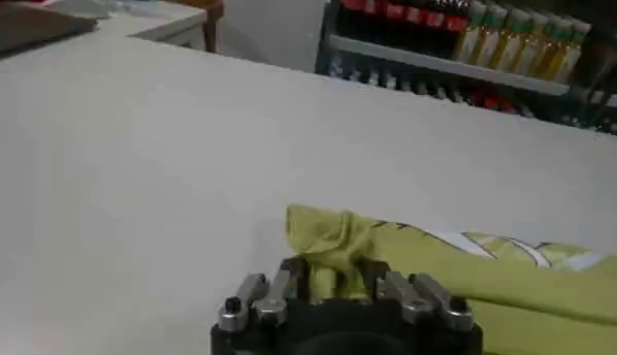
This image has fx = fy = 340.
Query: What depth would a depth sensor at the camera report for point column 349, row 127? Roughly is fine.
Result: 44 cm
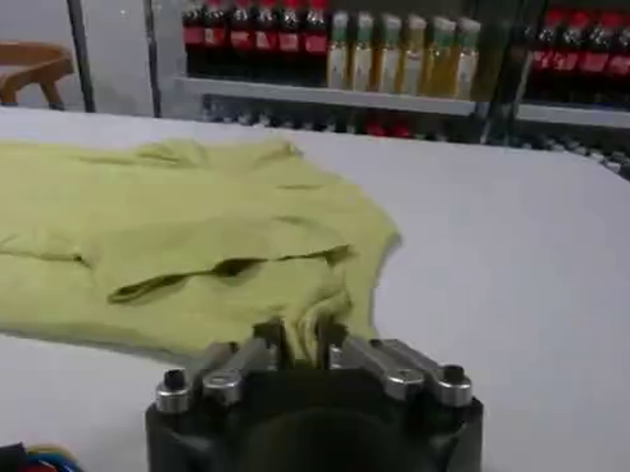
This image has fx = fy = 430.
Query: What depth would a depth sensor at the camera report for point column 621, row 171? Roughly is fine.
Result: 133 cm
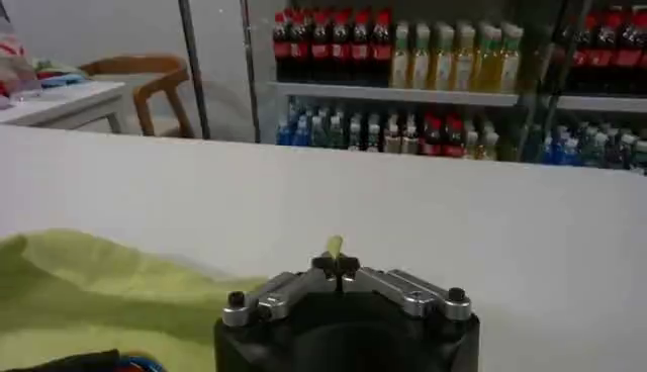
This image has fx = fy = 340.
Query: What depth would a depth sensor at the camera report for point column 149, row 175? Roughly is fine.
Result: 49 cm
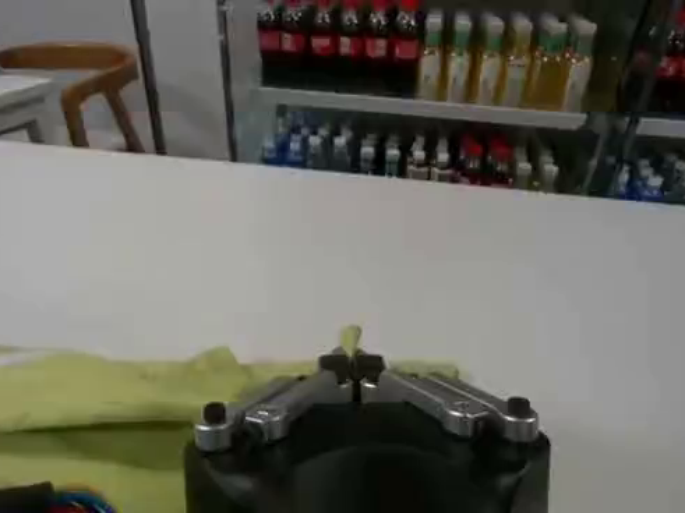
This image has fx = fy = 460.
Query: What depth would a depth sensor at the camera report for point column 678, row 165? Roughly is fine.
Result: 126 cm
